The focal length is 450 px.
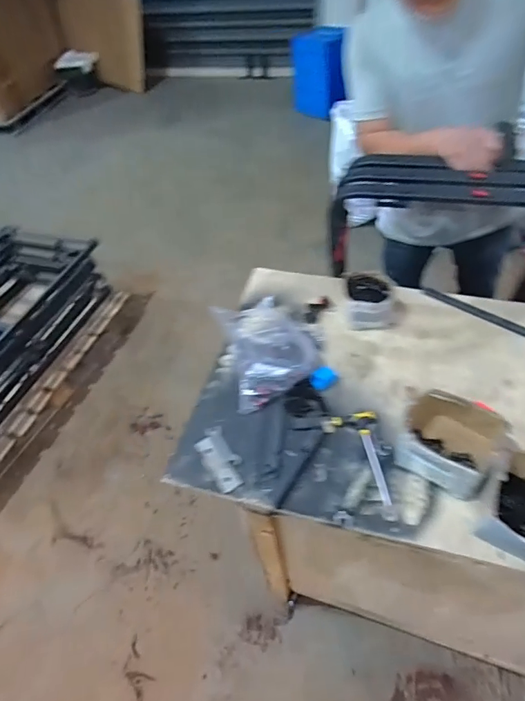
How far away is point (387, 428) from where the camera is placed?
0.853m

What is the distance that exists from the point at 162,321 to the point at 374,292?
1498mm

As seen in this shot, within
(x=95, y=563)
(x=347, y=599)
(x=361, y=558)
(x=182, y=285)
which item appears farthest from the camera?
(x=182, y=285)

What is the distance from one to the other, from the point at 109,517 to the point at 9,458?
0.467 meters

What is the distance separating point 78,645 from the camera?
1318 millimetres

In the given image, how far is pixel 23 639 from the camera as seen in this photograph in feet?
4.411

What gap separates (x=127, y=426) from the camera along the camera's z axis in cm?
182.3

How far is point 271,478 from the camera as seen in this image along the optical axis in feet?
2.660

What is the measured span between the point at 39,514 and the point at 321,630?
1044mm

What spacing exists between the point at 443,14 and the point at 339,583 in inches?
54.18

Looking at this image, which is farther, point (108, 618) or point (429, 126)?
point (108, 618)

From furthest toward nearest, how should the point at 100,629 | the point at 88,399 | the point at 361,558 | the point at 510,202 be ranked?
1. the point at 88,399
2. the point at 100,629
3. the point at 361,558
4. the point at 510,202

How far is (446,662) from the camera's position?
1.209m

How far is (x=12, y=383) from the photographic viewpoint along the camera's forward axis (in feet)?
5.746

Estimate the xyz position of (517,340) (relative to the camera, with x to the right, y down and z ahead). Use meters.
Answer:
(0.562, -0.022, 0.983)

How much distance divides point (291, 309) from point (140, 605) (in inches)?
40.36

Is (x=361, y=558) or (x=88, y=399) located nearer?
(x=361, y=558)

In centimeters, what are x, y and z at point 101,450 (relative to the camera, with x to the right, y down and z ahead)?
(-63.0, 39.1, 175.1)

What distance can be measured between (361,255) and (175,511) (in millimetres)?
1301

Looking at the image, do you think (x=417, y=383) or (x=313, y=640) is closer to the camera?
(x=417, y=383)

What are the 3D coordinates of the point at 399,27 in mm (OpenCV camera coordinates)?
(328, -772, 1067)

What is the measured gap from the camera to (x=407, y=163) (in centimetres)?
97.0

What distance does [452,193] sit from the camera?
906 millimetres
